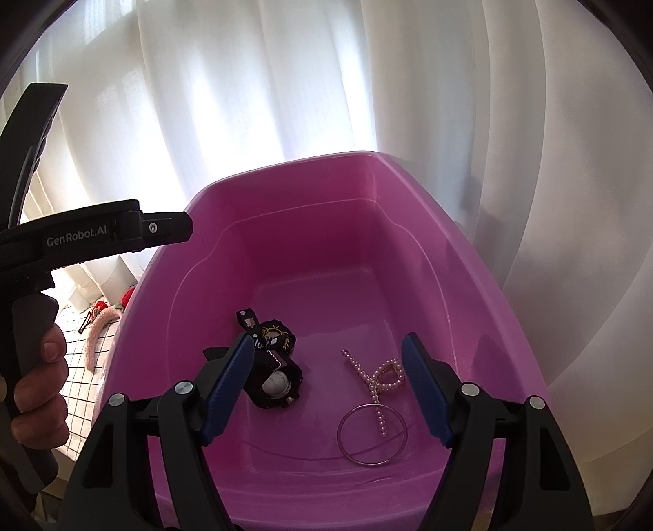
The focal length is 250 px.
the pearl hair clip at (380, 380) vs the pink plastic tub at (171, 261) nearer: pink plastic tub
the black patterned hair accessory at (273, 347) depth (cm): 27.0
camera-nearest of point (298, 284) and point (385, 395): point (385, 395)
sensor-to-point (121, 309) distance (cm): 37.5
distance from the pearl hair clip at (380, 380) to the pink plastic tub at (171, 261) (cm): 25.6
